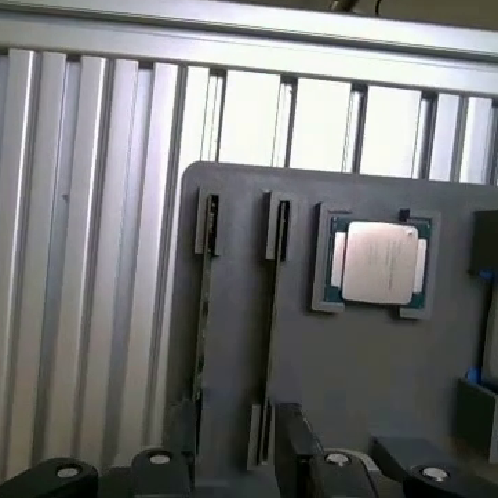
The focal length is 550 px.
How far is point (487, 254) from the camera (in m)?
0.28
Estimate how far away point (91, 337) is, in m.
0.30
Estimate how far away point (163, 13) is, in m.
0.29
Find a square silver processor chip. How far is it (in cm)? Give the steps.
Location: (382, 272)
Opposite edges: (378, 222), (378, 302)
Apparent size = 302 - 222 = 80 px
Real size ≈ 4.2 cm
Distance = focal length × real size / apparent size = 550 × 4.2 / 80 = 28.9 cm
